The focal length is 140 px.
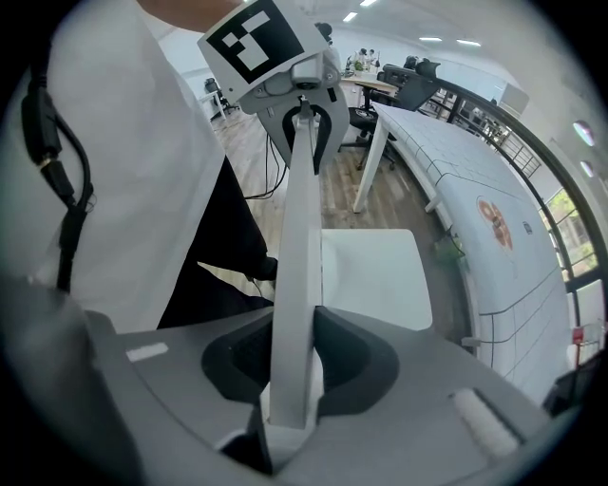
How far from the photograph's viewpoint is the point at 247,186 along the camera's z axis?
1375 mm

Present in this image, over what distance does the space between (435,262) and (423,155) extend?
100.7 cm

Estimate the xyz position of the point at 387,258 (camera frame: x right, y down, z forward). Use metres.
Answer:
(0.302, 0.072, 0.482)

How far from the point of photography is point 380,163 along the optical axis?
1.42 metres

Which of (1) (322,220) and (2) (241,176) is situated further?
(2) (241,176)

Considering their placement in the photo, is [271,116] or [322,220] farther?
[322,220]

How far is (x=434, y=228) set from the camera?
1.01 meters

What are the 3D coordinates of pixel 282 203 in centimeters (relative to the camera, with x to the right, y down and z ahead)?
(-19.6, -31.3, 123.0)

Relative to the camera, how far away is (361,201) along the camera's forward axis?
39.97 inches

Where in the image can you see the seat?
(372, 275)

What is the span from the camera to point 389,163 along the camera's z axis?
4.635 feet

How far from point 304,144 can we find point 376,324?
0.17 m

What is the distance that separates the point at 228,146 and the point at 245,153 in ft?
1.73

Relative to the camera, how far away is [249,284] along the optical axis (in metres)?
0.92

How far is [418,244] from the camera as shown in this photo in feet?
3.17

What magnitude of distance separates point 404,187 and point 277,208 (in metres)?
1.26

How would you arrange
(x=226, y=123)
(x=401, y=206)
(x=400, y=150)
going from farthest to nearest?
(x=226, y=123), (x=400, y=150), (x=401, y=206)

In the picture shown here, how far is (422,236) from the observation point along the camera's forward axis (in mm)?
990
